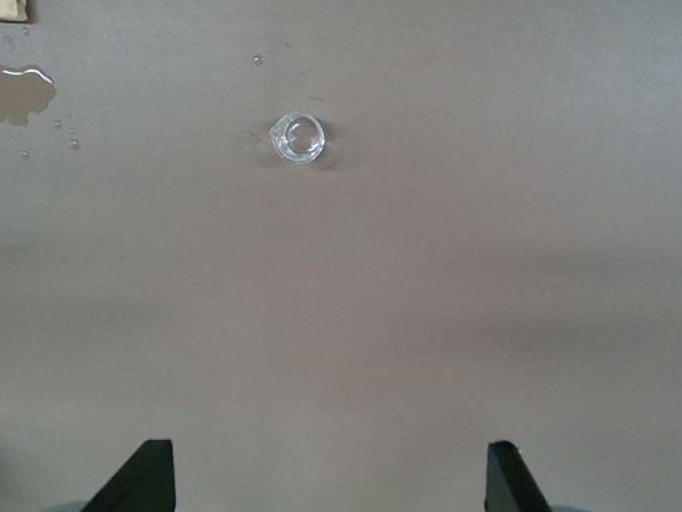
Relative to the camera, the surface at (527, 173) sits at a depth of 22.5 inches.
The surface at (244, 101) lies at roughly 22.2 inches from the camera.
The camera is separated from the surface at (541, 259) by 23.4 inches.
